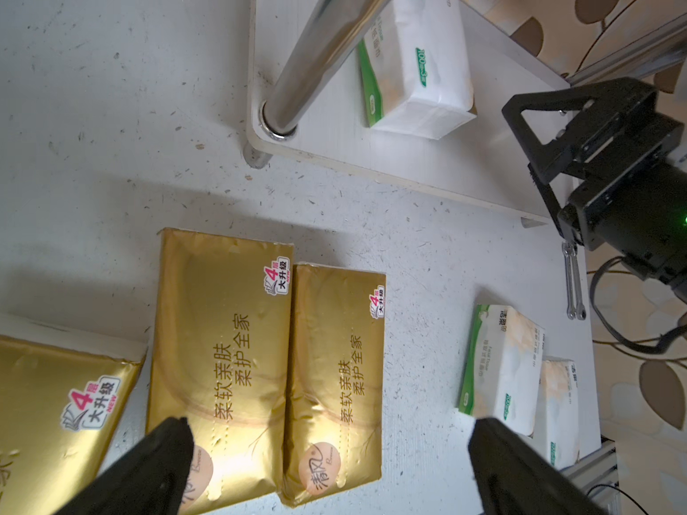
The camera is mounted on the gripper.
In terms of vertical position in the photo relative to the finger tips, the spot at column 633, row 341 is further up.
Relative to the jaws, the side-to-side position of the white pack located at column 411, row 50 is 2.3 in right.
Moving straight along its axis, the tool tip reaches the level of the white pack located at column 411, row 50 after 7.8 in.
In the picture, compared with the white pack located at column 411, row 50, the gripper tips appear lower.
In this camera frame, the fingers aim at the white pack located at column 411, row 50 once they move up.
